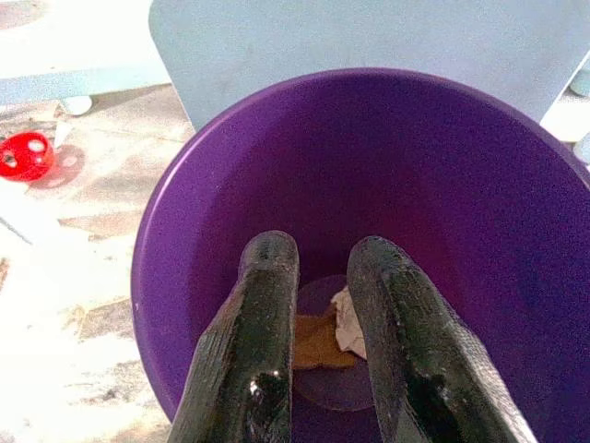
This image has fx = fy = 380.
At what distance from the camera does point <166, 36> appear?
The estimated depth of point <166, 36> from the camera is 309 millimeters.
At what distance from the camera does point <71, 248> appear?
The estimated depth of point <71, 248> from the camera is 912 millimeters.
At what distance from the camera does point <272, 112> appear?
The estimated depth of point <272, 112> from the camera is 272 millimeters.
